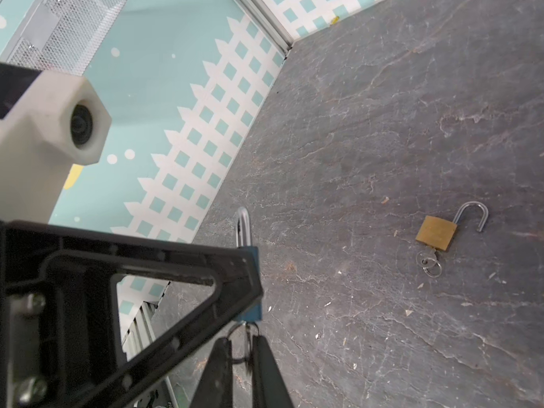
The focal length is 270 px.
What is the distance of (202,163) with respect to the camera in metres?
0.666

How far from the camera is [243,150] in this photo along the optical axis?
24.14 inches

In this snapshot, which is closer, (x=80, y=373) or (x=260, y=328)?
(x=80, y=373)

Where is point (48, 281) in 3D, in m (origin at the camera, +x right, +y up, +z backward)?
(-0.067, -0.022, -0.073)

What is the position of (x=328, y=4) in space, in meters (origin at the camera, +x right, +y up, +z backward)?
(0.117, 0.399, -0.587)

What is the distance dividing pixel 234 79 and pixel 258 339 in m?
0.686

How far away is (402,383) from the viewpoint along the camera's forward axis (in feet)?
0.760

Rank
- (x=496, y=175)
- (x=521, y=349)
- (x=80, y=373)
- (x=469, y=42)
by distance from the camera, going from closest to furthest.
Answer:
(x=80, y=373)
(x=521, y=349)
(x=496, y=175)
(x=469, y=42)

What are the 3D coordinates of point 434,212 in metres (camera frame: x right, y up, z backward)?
(0.152, -0.008, -0.274)

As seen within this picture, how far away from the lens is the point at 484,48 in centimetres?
31.4

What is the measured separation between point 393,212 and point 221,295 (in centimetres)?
25.9

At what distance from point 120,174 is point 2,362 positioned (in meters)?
0.574

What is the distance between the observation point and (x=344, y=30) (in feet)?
1.738

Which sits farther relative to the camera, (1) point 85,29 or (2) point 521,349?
(1) point 85,29

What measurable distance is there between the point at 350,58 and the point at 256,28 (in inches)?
13.18

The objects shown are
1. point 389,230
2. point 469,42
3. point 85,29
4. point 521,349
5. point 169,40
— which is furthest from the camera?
point 169,40

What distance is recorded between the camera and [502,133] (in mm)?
266

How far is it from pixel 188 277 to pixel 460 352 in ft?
0.740

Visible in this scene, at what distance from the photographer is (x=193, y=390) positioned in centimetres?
38.9

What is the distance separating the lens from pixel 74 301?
0.266ft

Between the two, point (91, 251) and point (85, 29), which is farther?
point (85, 29)

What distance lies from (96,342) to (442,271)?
0.261 metres

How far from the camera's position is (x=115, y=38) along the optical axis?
1.682 feet
